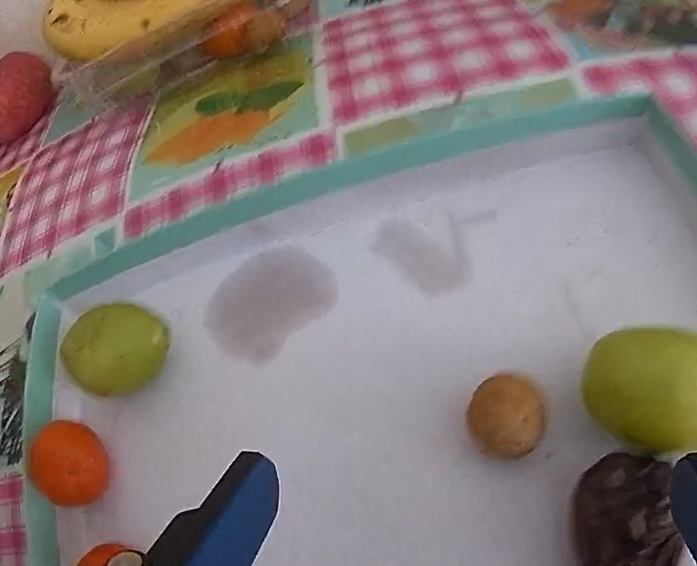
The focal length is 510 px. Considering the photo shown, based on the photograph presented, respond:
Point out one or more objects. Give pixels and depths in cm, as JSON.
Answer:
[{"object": "round green fruit", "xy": [115, 348], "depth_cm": 18.0}, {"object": "dark wrinkled elongated fruit", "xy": [624, 548], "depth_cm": 10.5}, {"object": "larger smooth green oval fruit", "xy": [665, 388], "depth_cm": 11.6}, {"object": "small round tan fruit", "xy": [507, 415], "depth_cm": 13.7}]

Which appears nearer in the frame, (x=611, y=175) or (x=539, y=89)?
(x=611, y=175)

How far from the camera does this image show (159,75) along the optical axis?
299 mm

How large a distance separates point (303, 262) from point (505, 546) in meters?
0.13

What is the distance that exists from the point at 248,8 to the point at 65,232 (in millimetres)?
163

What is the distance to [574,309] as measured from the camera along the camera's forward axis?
0.17m

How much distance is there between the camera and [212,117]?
275mm

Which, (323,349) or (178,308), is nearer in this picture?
(323,349)

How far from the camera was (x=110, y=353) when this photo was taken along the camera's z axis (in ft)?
0.59

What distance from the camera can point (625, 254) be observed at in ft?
0.56

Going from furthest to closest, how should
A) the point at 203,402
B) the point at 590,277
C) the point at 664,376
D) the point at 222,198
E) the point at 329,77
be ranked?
1. the point at 329,77
2. the point at 222,198
3. the point at 203,402
4. the point at 590,277
5. the point at 664,376

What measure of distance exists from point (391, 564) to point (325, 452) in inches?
1.75

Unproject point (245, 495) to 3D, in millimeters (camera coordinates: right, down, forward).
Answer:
(-23, 42, 97)

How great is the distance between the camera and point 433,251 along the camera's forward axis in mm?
195

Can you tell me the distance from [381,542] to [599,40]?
254 mm

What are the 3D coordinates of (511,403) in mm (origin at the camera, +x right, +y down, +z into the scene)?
(46, 34, 138)

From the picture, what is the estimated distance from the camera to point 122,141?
29.5cm

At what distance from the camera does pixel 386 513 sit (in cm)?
15.4
